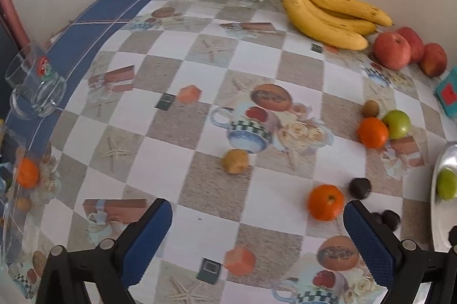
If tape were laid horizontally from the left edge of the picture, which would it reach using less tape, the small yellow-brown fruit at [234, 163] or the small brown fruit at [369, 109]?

the small yellow-brown fruit

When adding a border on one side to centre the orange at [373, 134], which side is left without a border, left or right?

left

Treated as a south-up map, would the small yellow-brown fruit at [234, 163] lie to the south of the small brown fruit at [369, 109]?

no

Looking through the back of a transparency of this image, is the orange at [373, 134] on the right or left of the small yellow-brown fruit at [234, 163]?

left

